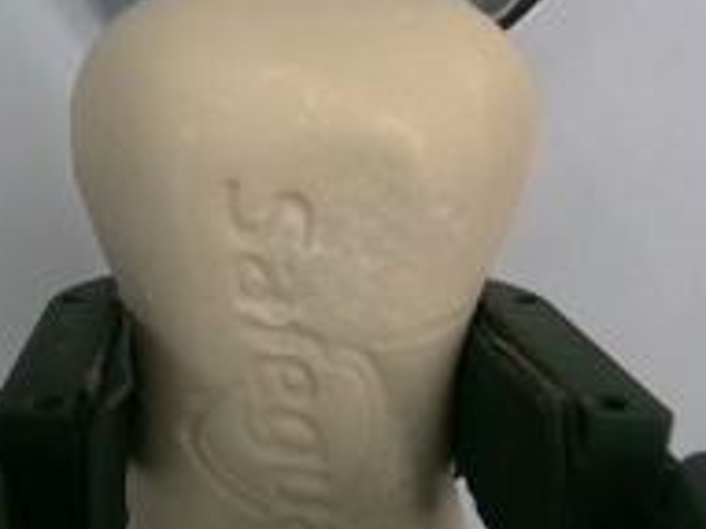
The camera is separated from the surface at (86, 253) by 8 inches.
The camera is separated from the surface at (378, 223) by 3 inches.
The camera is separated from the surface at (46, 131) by 8 inches.
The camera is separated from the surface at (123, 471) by 3 inches.
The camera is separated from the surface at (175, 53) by 3 inches.
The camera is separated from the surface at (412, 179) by 3 inches.
